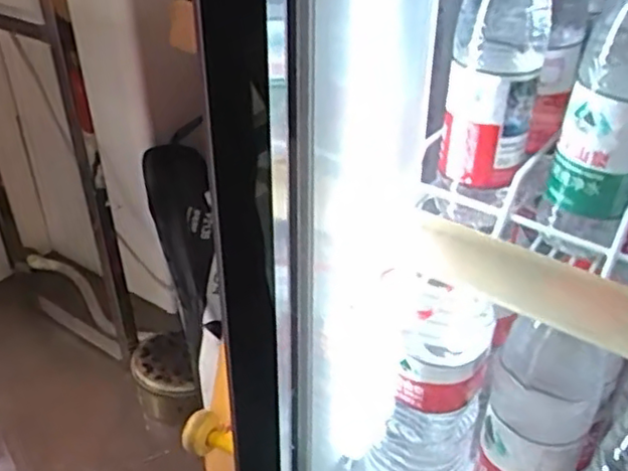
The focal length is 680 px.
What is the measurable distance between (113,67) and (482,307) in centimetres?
63.1

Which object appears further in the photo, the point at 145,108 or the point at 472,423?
the point at 145,108

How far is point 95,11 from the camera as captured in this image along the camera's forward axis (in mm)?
899

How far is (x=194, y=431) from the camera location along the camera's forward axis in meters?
0.77

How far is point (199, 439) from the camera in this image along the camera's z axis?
76.7 centimetres

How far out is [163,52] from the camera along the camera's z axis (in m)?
0.91

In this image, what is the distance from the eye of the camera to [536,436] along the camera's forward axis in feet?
1.92

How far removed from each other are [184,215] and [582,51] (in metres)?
0.62

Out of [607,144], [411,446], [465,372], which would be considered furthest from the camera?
[411,446]

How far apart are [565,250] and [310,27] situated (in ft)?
0.82

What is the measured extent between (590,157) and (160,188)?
634 millimetres

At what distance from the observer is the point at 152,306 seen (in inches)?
46.80

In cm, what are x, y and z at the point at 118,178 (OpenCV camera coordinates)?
(-30.0, -8.7, 103.1)

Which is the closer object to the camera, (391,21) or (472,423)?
(391,21)

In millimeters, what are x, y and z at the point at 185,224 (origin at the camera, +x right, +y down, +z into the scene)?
(-184, -15, 968)

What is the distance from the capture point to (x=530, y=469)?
59.3 cm

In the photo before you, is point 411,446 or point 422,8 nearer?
point 422,8

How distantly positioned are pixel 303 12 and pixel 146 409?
78.4cm

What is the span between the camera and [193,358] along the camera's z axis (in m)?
0.91

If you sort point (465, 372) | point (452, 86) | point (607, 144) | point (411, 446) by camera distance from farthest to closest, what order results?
point (411, 446) > point (465, 372) > point (452, 86) > point (607, 144)

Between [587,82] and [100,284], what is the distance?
959 millimetres

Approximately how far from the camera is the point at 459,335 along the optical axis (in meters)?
0.61

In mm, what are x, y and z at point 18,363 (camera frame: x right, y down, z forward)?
(-511, 222, 1160)
